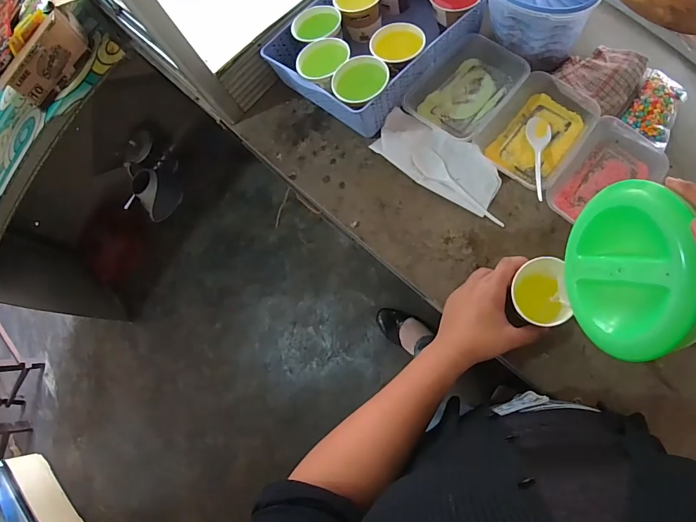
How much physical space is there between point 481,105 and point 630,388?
45.1 centimetres

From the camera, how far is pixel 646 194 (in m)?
0.30

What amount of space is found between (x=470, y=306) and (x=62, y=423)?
253.1 centimetres

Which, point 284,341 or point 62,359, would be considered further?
point 62,359

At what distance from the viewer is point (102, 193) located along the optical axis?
6.009 ft

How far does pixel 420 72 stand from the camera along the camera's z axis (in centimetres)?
57.3

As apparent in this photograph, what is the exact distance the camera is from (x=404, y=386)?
414 millimetres

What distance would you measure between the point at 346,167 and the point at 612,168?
379 mm

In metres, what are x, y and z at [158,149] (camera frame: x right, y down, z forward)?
(-0.927, -0.521, 1.884)

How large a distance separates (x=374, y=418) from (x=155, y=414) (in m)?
1.65

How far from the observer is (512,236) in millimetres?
532

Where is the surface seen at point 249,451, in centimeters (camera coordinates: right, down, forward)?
(-40.4, 69.8, 150.6)

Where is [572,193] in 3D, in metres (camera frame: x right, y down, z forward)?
(0.297, -0.095, 0.524)

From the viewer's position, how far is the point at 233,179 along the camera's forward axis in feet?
6.01

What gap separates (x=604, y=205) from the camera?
336 millimetres

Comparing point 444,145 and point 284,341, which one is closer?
point 444,145

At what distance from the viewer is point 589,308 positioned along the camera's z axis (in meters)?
0.33

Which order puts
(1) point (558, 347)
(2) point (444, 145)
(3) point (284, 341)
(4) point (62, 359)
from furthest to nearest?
1. (4) point (62, 359)
2. (3) point (284, 341)
3. (2) point (444, 145)
4. (1) point (558, 347)

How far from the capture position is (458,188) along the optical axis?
55.9cm

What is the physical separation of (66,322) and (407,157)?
2.26m

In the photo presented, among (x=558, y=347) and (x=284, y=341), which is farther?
(x=284, y=341)

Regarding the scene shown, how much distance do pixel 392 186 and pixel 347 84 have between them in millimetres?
153

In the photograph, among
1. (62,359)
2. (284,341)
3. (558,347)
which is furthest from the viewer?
(62,359)
